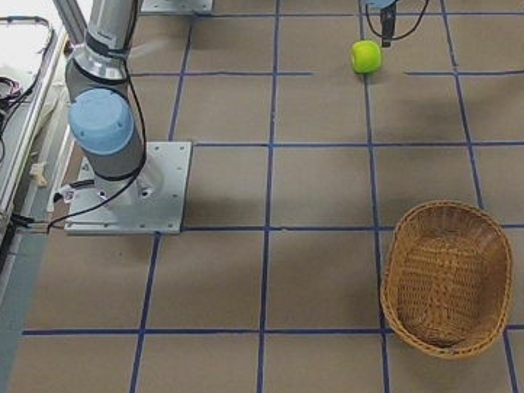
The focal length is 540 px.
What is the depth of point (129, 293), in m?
1.108
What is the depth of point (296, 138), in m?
1.312
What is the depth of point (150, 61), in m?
1.449
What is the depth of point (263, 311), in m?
1.086
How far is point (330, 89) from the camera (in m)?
1.395
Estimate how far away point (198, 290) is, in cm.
111.3
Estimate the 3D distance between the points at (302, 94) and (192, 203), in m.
0.422
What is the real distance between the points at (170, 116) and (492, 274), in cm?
86.3
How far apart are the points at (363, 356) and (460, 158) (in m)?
0.546
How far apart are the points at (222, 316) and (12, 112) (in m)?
1.751
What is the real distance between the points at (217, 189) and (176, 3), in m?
0.684
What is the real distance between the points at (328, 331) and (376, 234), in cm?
25.1
